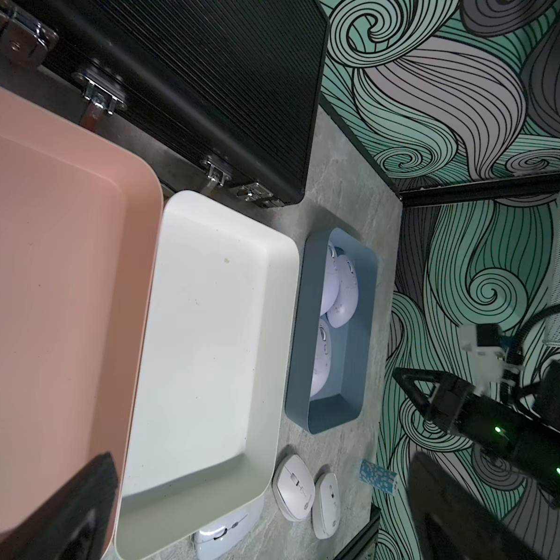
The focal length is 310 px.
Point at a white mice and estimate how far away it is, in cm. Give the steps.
Location: (292, 481)
Edges: (283, 459), (305, 519)
Size in the image = sqrt((305 - 283)^2 + (519 - 459)^2) = 64 px
Real size ≈ 9.3 cm
Distance = focal length * real size / size in the image = 310 * 9.3 / 64 = 45.0 cm
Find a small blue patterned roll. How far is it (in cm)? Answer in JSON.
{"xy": [379, 477], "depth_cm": 64.1}
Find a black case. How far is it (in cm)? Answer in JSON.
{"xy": [217, 65], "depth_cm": 23.8}
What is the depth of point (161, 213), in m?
0.23
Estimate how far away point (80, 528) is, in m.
0.08
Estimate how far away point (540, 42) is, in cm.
38.6
